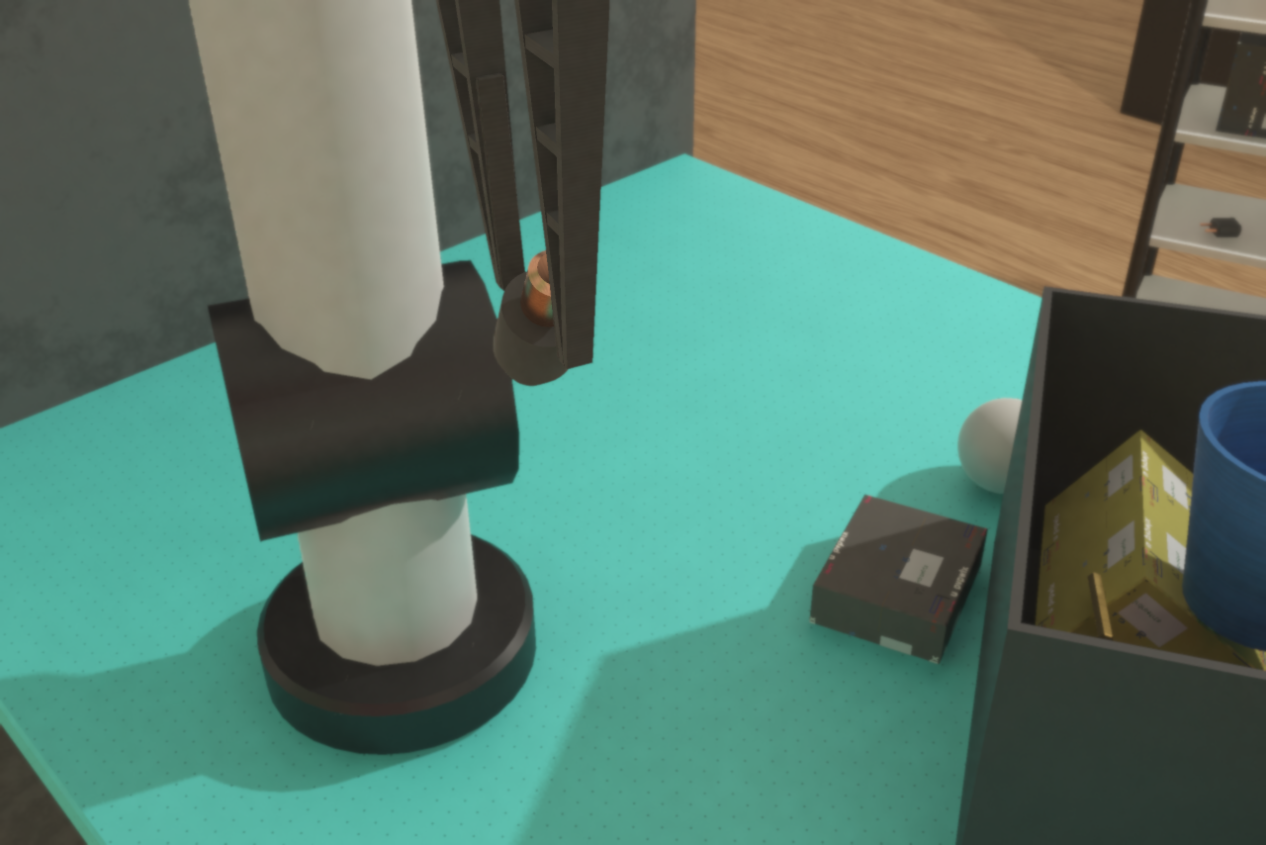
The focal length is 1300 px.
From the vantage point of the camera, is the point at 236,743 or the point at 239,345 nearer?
the point at 239,345

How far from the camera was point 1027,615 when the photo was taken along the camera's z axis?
0.705 metres

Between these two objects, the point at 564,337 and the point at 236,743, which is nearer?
the point at 564,337

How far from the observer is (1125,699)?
46.2 cm

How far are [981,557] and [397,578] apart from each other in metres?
0.332

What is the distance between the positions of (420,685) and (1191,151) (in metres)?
2.716

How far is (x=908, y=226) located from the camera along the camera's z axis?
101.92 inches

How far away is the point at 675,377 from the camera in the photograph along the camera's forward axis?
909 millimetres

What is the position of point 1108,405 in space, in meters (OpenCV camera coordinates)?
(0.250, -0.009, 0.685)

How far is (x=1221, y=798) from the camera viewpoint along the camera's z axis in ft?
1.554

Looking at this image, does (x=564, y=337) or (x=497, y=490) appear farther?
(x=497, y=490)

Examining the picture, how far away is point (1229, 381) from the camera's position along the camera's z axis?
0.657 meters

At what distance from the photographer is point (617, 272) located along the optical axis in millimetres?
1036

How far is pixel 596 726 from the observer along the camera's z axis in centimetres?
64.7

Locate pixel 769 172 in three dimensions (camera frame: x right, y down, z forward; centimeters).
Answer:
(29.5, -53.9, 280.5)

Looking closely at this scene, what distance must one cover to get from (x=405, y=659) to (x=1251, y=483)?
0.385 m

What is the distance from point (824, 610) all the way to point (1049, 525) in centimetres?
12.5

